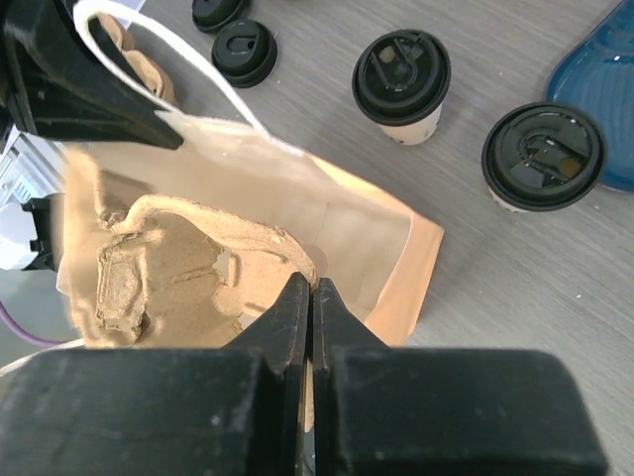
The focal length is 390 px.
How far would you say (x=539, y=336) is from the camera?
1.289 feet

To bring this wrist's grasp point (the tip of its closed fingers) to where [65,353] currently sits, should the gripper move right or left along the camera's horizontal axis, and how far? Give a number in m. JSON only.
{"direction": "left", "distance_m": 0.020}

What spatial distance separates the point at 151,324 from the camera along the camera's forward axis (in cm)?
17.9

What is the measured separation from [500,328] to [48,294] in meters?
0.663

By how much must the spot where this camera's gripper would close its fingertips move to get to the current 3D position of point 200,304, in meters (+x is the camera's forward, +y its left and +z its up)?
(0.044, 0.056, -0.016)

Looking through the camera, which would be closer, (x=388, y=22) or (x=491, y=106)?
(x=491, y=106)

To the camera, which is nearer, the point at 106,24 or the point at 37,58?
the point at 37,58

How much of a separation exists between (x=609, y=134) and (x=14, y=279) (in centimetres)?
85.9

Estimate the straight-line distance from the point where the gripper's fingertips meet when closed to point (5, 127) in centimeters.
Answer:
18.8

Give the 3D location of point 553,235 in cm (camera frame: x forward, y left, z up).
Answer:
(39.7, -24.2, 0.2)

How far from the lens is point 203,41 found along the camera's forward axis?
564mm

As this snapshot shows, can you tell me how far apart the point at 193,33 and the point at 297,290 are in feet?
1.905

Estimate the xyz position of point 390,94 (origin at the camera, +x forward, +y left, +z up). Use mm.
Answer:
(343, -64, 126)

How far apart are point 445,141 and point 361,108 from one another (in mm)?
131

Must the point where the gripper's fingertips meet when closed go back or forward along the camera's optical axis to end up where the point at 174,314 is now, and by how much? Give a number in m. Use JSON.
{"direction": "forward", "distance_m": 0.036}

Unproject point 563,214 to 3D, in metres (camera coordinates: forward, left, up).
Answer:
(0.396, -0.252, 0.023)

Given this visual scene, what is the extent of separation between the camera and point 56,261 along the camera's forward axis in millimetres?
438

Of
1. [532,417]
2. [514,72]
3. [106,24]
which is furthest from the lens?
[106,24]

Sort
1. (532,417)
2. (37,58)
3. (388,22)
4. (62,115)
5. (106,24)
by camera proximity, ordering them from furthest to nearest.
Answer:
(106,24), (388,22), (62,115), (37,58), (532,417)

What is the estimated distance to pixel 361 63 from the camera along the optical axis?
35.0cm

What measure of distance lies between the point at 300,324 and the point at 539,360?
65 mm

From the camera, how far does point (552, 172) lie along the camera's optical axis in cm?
29.5

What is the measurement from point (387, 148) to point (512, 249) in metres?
0.179

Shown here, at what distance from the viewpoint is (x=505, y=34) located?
43.0 cm

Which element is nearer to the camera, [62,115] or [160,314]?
[160,314]

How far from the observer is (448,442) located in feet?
0.098

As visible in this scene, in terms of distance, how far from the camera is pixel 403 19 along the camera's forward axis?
46.9 centimetres
